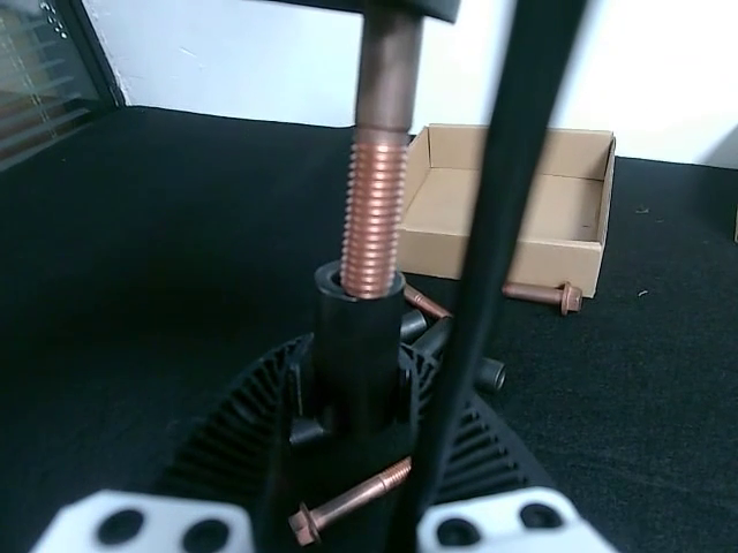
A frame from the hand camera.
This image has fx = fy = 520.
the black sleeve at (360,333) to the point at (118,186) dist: 491 millimetres.
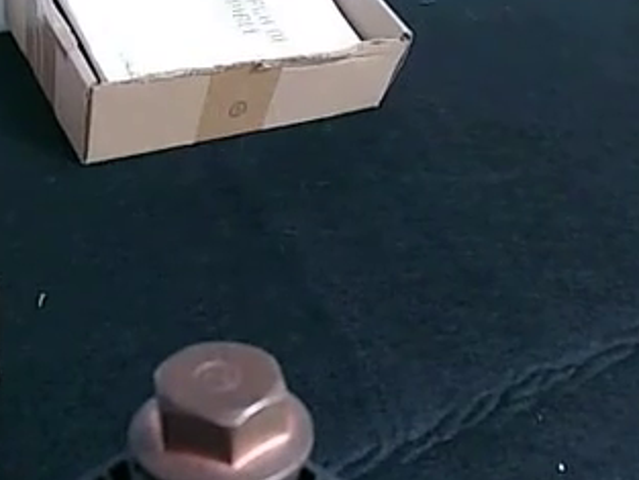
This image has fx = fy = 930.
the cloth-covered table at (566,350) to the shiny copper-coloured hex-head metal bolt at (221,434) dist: 354 millimetres.
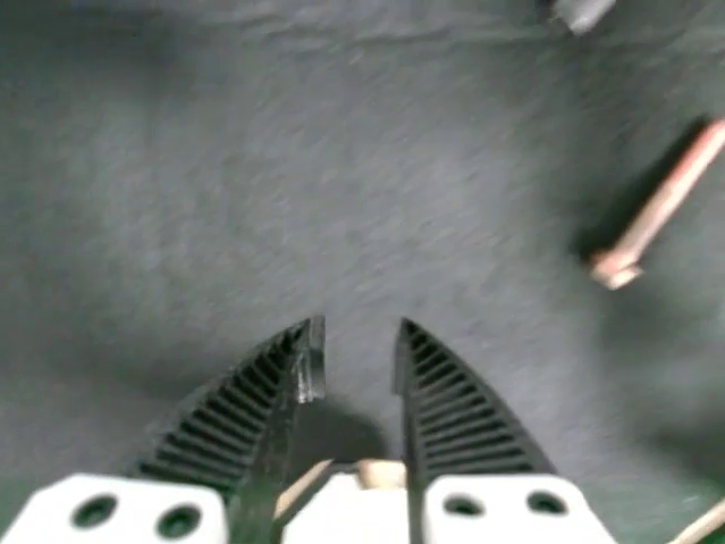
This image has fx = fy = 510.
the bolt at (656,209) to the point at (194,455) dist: 193 millimetres.
